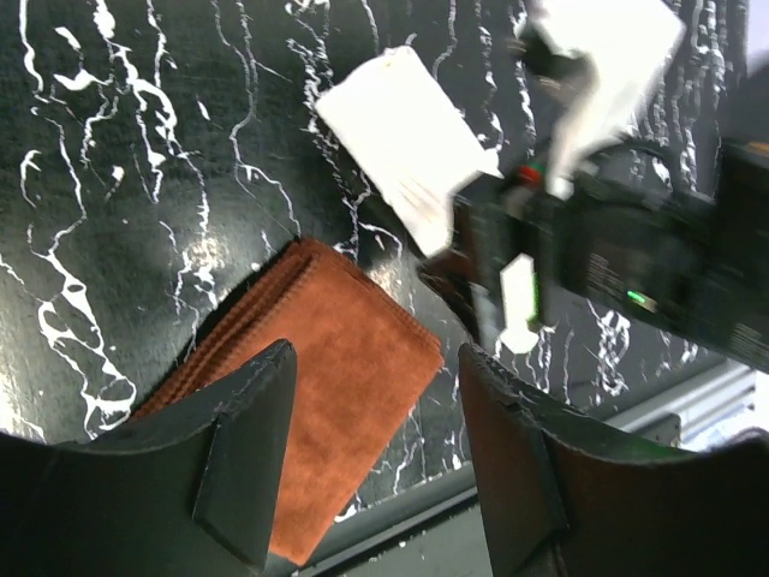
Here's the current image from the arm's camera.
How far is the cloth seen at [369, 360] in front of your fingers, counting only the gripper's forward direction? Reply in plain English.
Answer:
Counting only the direction the gripper points, the cloth seen at [369, 360] is ahead of the jaw tips by 3 in.
